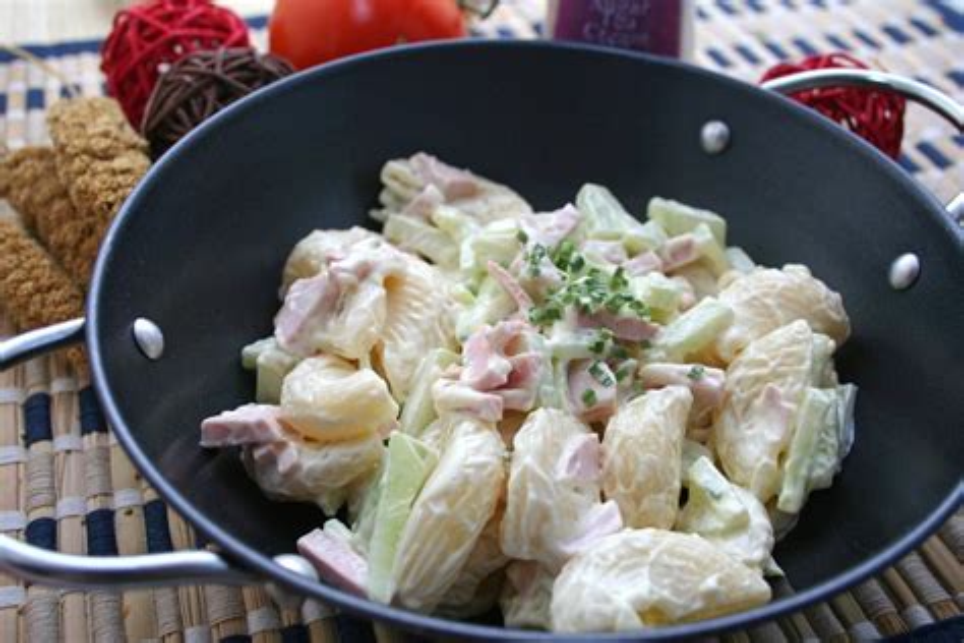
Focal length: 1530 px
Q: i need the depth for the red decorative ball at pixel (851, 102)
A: Roughly 44 centimeters
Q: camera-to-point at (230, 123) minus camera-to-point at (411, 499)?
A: Roughly 6 centimeters
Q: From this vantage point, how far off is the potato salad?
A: Roughly 35 centimeters
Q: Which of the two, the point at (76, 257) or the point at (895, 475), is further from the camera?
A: The point at (76, 257)
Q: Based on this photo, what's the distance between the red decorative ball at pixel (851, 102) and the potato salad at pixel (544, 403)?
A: Roughly 15 centimeters
